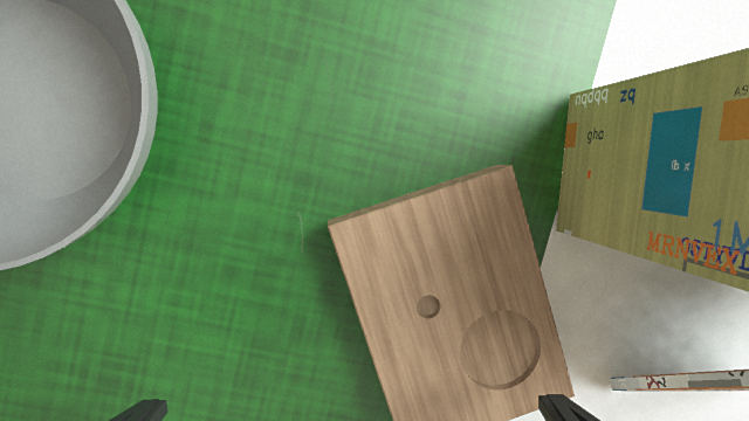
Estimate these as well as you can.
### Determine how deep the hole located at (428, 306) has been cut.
0.3 cm

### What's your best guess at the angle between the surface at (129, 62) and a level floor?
47°

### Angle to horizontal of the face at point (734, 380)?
89°

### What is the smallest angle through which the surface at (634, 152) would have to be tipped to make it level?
90°

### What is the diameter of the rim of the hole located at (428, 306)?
0.8 cm

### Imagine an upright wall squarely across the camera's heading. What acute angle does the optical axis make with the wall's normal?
81°

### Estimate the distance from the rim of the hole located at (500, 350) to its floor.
0.3 cm

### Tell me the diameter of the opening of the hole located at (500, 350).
2.8 cm

